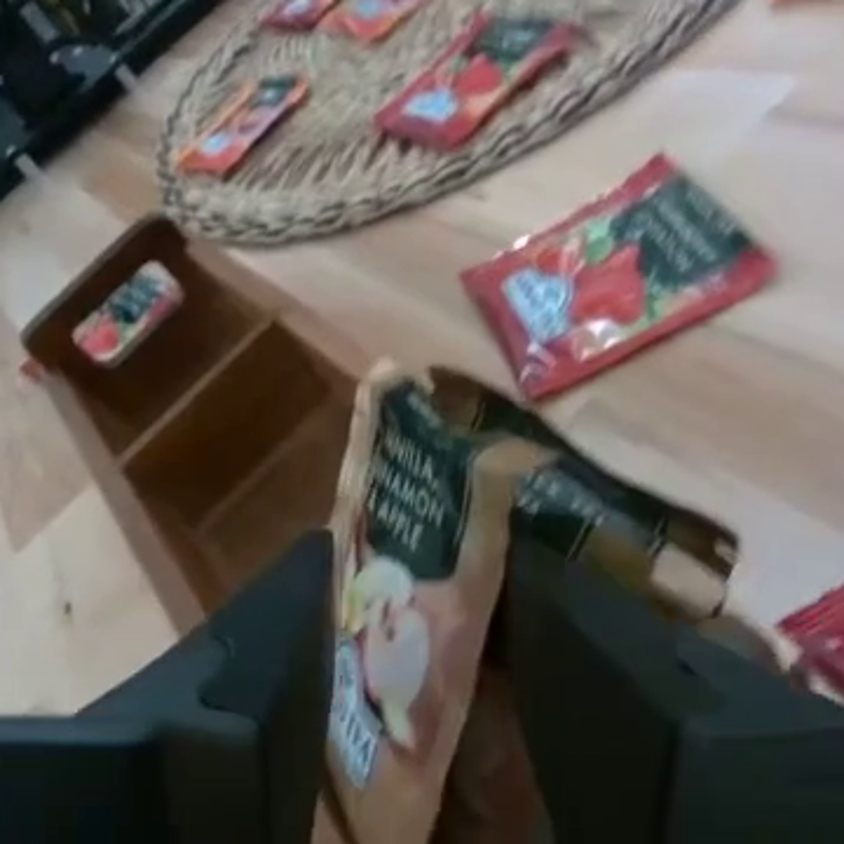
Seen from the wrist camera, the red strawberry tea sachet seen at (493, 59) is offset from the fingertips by 0.05 metres to the right.
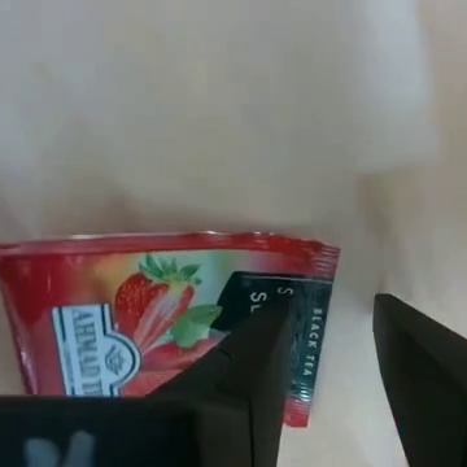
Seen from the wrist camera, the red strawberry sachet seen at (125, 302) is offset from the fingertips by 0.05 metres to the left.
